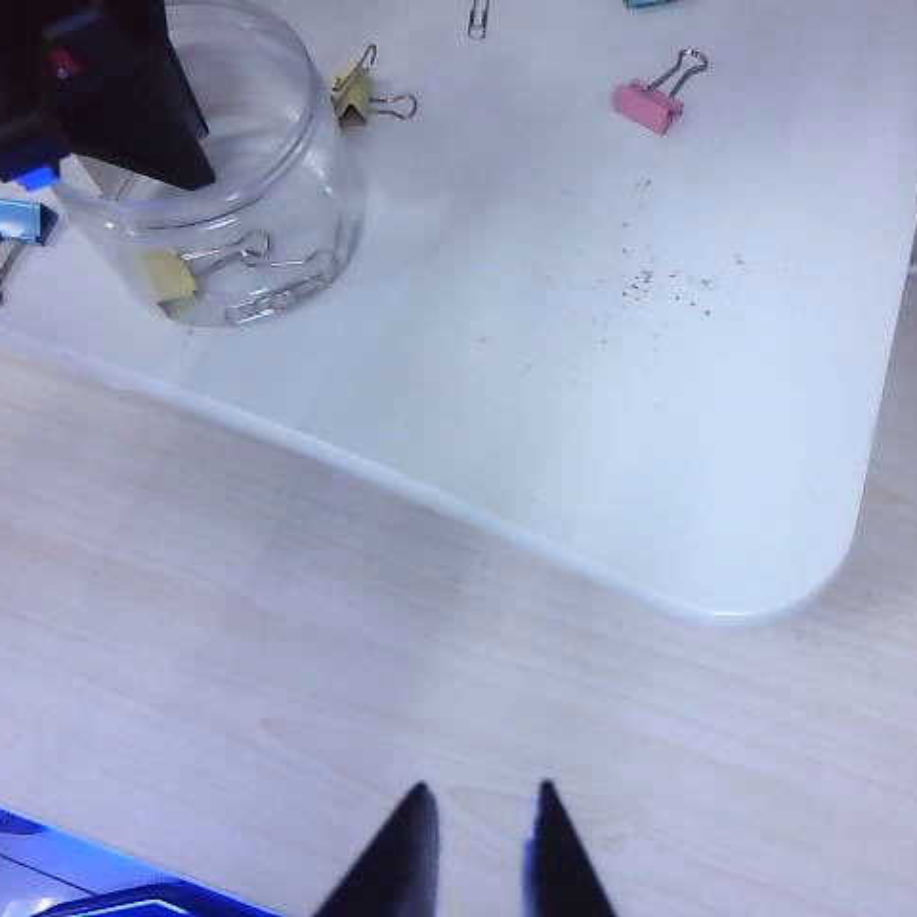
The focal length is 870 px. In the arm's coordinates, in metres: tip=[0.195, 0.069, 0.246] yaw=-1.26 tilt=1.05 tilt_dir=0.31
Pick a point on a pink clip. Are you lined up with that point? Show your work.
Pink clip: pixel (640, 100)
Going straight down, the gripper lands at: (549, 886)
Error right in the picture ~ 0.032 m
Error up in the picture ~ 0.295 m
Picture right, in the arm's axes = (cos(yaw), sin(yaw)) = (cos(-1.26), sin(-1.26)) = (0.306, -0.952)
Picture up, in the arm's axes = (-sin(yaw), cos(yaw)) = (0.952, 0.306)
Move = error right * picture right + error up * picture up = 0.032 * (0.306, -0.952) + 0.295 * (0.952, 0.306) = (0.291, 0.060) m
New position = tip + move = (0.195, 0.069) + (0.291, 0.060) = (0.486, 0.129) m
Distance to move = sqrt(0.291**2 + 0.060**2) = 0.297 m
Lined up (within 0.02 m)? 0.297 >= 0.02, so no
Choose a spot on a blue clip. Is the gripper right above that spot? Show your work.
Blue clip: pixel (16, 224)
Going straight down, the gripper lands at: (549, 886)
Error right in the picture ~ -0.216 m
Error up in the picture ~ 0.228 m
Picture right, in the arm's axes = (cos(yaw), sin(yaw)) = (cos(-1.26), sin(-1.26)) = (0.306, -0.952)
Picture up, in the arm's axes = (-sin(yaw), cos(yaw)) = (0.952, 0.306)
Move = error right * picture right + error up * picture up = -0.216 * (0.306, -0.952) + 0.228 * (0.952, 0.306) = (0.151, 0.275) m
New position = tip + move = (0.195, 0.069) + (0.151, 0.275) = (0.346, 0.344) m
Distance to move = sqrt(0.151**2 + 0.275**2) = 0.314 m
Lined up (within 0.02 m)? 0.314 >= 0.02, so no
